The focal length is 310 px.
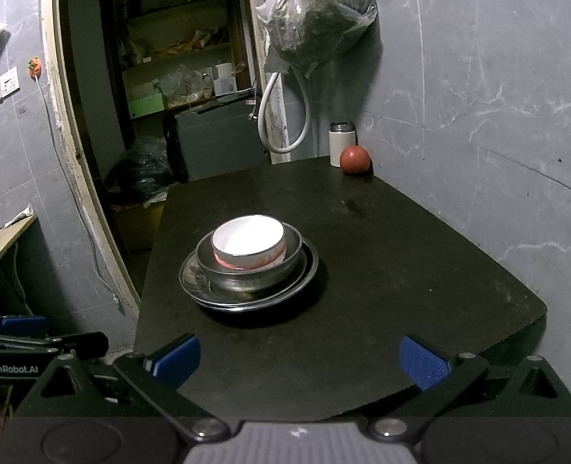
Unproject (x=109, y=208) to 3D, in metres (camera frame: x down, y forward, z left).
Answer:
(-0.116, 1.191, 0.758)

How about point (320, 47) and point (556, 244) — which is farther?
point (320, 47)

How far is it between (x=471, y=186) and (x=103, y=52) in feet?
7.74

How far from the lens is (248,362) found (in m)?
0.29

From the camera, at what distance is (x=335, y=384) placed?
0.828ft

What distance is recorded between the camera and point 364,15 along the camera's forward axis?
1.601 ft

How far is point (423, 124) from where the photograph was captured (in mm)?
483

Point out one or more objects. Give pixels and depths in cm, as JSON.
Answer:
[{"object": "white hose", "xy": [262, 118], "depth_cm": 90.3}, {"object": "white flask", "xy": [341, 144], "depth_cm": 74.9}, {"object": "red ball", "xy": [355, 160], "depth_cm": 68.7}, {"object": "plastic bag", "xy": [321, 20], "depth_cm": 51.1}]

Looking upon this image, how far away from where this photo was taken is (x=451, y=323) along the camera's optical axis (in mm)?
291

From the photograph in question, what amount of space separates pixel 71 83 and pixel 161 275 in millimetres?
957

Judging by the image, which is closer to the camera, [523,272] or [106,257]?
[523,272]

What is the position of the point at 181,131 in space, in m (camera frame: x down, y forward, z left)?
(-0.463, 1.316, 0.474)

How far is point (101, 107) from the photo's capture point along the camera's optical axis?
5.918ft

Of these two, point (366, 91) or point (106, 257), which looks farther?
point (106, 257)

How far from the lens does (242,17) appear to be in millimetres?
1820

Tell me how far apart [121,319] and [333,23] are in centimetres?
135.4

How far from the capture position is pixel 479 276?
348mm

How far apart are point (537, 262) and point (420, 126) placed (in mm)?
307
